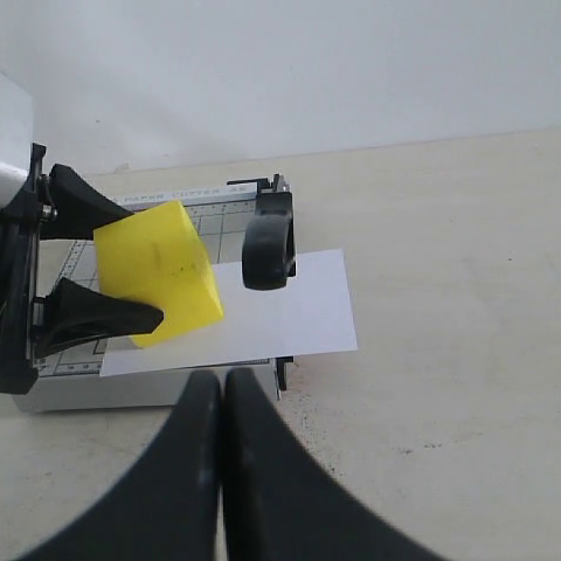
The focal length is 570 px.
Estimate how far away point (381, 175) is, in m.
0.590
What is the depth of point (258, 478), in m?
0.077
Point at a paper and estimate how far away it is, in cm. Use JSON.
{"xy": [303, 318], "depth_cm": 37.4}
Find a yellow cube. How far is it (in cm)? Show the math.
Pixel: (152, 256)
Edges: (134, 215), (176, 335)
Size in the image = √((176 − 134)² + (335 − 215)²) = 127 px
True size ≈ 8.2 cm
Depth = focal length × true size / size in the image = 570 × 8.2 / 127 = 36.8 cm
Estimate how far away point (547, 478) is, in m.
0.308
